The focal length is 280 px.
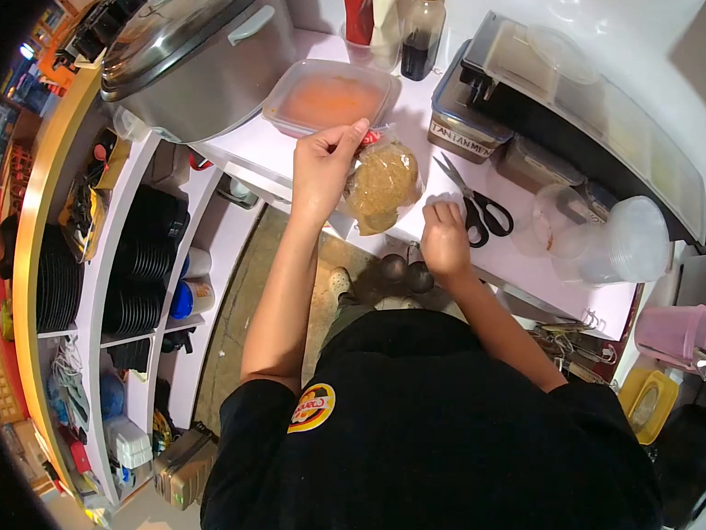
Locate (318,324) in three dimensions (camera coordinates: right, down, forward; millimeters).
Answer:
(-169, 279, 1307)

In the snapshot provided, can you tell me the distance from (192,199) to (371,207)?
875mm

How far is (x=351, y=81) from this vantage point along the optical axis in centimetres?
39.6

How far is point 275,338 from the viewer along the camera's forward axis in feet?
1.022

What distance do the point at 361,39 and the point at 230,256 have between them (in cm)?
110.8

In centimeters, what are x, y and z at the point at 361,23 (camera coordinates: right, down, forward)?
(-0.5, -39.4, 33.7)

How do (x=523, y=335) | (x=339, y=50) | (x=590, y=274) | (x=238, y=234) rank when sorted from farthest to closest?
(x=238, y=234) > (x=339, y=50) > (x=590, y=274) > (x=523, y=335)

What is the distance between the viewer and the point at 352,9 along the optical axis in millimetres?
298

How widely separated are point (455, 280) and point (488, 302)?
2.20 inches

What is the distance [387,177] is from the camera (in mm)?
289

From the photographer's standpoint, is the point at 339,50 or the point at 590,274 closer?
the point at 590,274

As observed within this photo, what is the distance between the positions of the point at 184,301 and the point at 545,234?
1247mm

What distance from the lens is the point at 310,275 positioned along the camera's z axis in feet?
1.047

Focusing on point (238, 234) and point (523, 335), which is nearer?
point (523, 335)

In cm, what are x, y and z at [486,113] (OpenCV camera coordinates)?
(17.6, -20.9, 31.3)

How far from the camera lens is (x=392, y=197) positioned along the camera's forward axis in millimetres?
303

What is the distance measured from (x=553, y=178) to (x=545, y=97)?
0.134 metres

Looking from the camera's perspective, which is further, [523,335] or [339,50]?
[339,50]

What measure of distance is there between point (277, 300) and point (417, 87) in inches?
17.79

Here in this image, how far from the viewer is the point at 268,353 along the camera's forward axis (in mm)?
314

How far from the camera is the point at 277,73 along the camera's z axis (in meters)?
0.437

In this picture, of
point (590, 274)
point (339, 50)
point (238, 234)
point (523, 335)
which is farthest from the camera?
point (238, 234)

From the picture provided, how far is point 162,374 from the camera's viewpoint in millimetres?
1231
